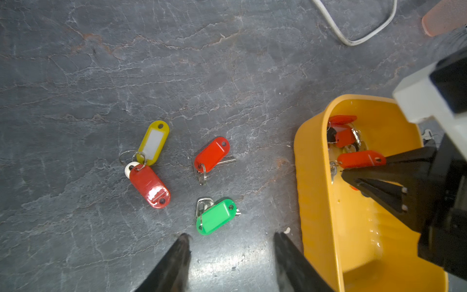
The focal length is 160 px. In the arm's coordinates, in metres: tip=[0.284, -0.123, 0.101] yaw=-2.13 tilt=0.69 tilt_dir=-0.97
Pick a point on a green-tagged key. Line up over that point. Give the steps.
Green-tagged key: at (213, 215)
Spot straight below the gripper: (205, 208)
Offset right in the picture ≈ 0.008 m
Offset up in the picture ≈ -0.007 m
Picture right, in the arm's axes = (cos(yaw), sin(yaw)) = (cos(-2.13), sin(-2.13)) = (-0.531, -0.848)
Picture up, in the arm's axes = (-sin(yaw), cos(yaw)) = (0.848, -0.531)
Move = offset right * picture right + offset up * picture up = 0.008 * (-0.531, -0.848) + (-0.007) * (0.848, -0.531) = (-0.010, -0.003) m
New position = tip + move = (0.284, -0.123) + (-0.010, -0.003) = (0.274, -0.126) m
Distance to move = sqrt((-0.010)^2 + (-0.003)^2) = 0.010 m
Lined up before moving (within 0.02 m)? 0.010 < 0.02, so yes
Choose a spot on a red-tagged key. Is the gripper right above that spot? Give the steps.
Red-tagged key: at (214, 152)
Spot straight below the gripper: (205, 208)
Offset right in the picture ≈ 0.009 m
Offset up in the picture ≈ 0.060 m
Picture right, in the arm's axes = (cos(yaw), sin(yaw)) = (cos(-2.13), sin(-2.13)) = (-0.531, -0.848)
Picture up, in the arm's axes = (-sin(yaw), cos(yaw)) = (0.848, -0.531)
Move = offset right * picture right + offset up * picture up = 0.009 * (-0.531, -0.848) + 0.060 * (0.848, -0.531) = (0.046, -0.039) m
New position = tip + move = (0.284, -0.123) + (0.046, -0.039) = (0.330, -0.162) m
Distance to move = sqrt(0.046^2 + (-0.039)^2) = 0.060 m
Lined up (within 0.02 m)? 0.060 >= 0.02, so no
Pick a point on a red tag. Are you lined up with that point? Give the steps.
Red tag: at (146, 181)
Spot straight below the gripper: (205, 208)
Offset right in the picture ≈ -0.062 m
Offset up in the picture ≈ 0.029 m
Picture right, in the arm's axes = (cos(yaw), sin(yaw)) = (cos(-2.13), sin(-2.13)) = (-0.531, -0.848)
Picture up, in the arm's axes = (-sin(yaw), cos(yaw)) = (0.848, -0.531)
Move = offset right * picture right + offset up * picture up = -0.062 * (-0.531, -0.848) + 0.029 * (0.848, -0.531) = (0.058, 0.037) m
New position = tip + move = (0.284, -0.123) + (0.058, 0.037) = (0.342, -0.086) m
Distance to move = sqrt(0.058^2 + 0.037^2) = 0.069 m
Lined up (within 0.02 m)? 0.069 >= 0.02, so no
